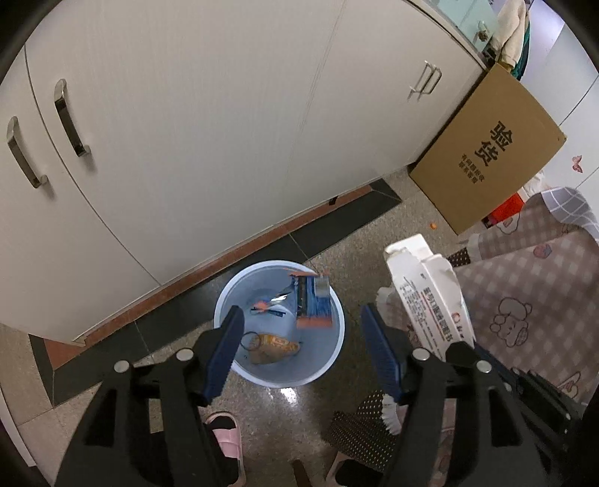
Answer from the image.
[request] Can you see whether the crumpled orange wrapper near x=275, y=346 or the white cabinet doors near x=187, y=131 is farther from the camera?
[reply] the crumpled orange wrapper
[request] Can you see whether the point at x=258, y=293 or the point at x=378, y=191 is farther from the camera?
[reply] the point at x=378, y=191
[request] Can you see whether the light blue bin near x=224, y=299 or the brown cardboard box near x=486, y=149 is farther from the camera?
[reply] the brown cardboard box
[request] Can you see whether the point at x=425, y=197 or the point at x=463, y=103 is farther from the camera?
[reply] the point at x=425, y=197
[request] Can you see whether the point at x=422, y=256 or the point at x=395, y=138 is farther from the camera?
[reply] the point at x=395, y=138
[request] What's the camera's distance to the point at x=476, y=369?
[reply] 5.8 cm
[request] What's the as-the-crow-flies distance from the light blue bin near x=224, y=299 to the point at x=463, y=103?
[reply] 122.0 cm
